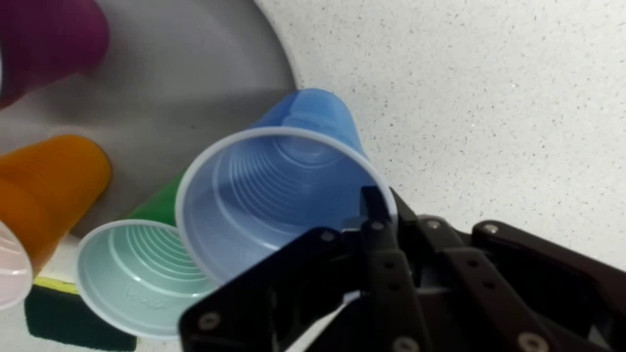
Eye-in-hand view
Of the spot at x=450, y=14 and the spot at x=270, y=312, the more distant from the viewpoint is the spot at x=450, y=14.
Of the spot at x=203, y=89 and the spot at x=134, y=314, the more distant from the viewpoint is the spot at x=203, y=89.
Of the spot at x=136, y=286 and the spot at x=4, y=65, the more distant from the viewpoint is the spot at x=136, y=286.
